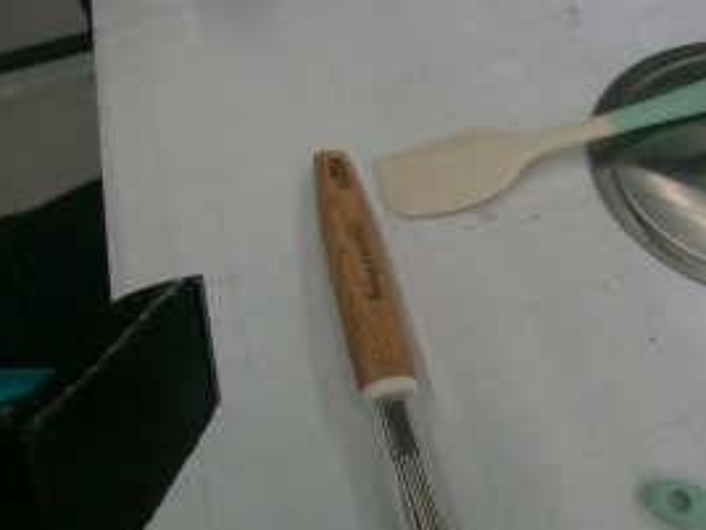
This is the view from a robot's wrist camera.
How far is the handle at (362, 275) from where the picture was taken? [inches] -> 8.5 inches
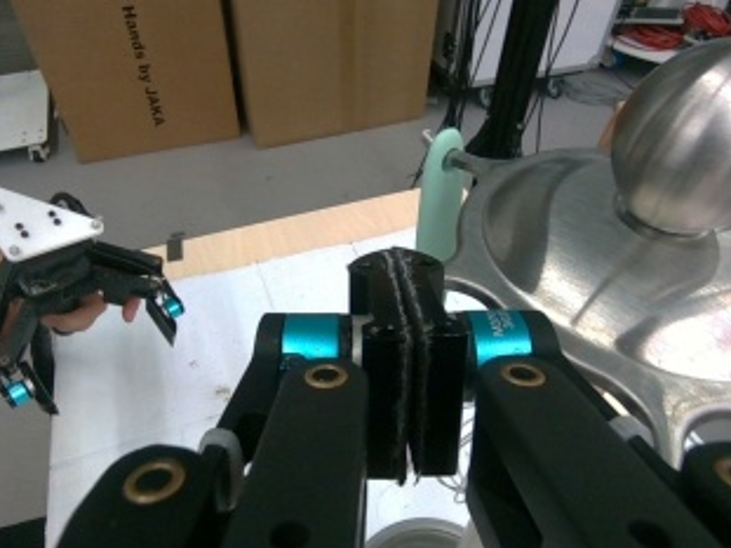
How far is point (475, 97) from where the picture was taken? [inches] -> 90.0 inches
